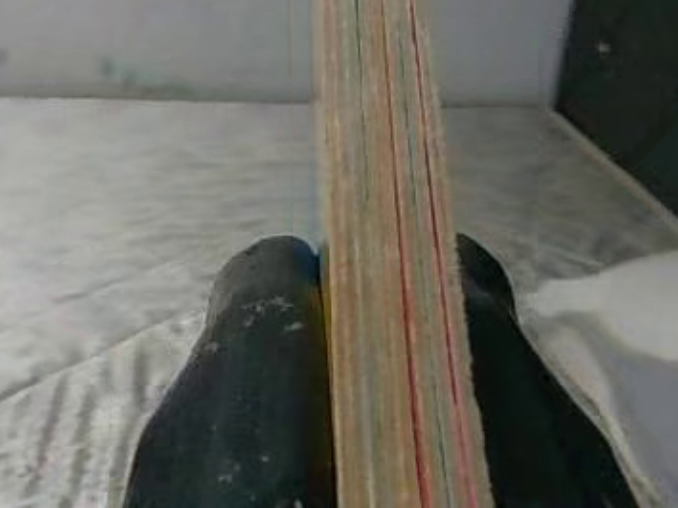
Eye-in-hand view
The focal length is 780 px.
Question: What's the distance between the point at (x=171, y=282) and the point at (x=0, y=485) in cm? Round it.
Answer: 31

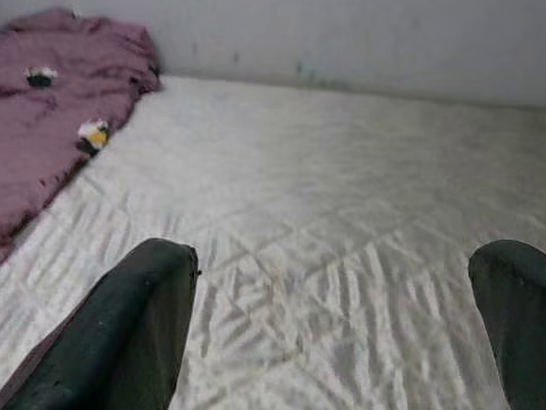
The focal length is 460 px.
Question: What's the distance between the point at (x=98, y=53) and the point at (x=133, y=119) in cm? Round it.
Answer: 25

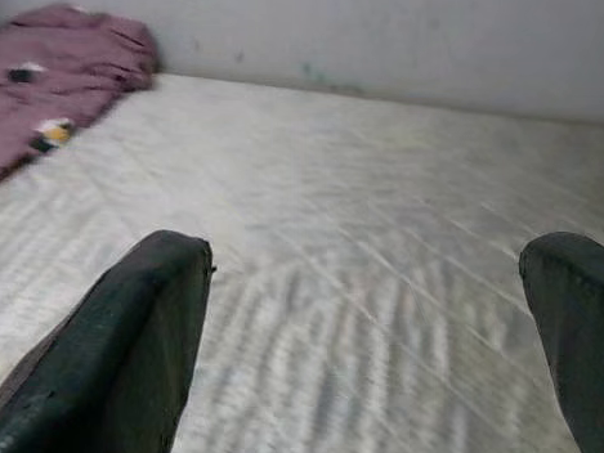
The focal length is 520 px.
Question: What's the distance between the point at (x=509, y=180) and the point at (x=562, y=312) in cm? Round it.
Answer: 99

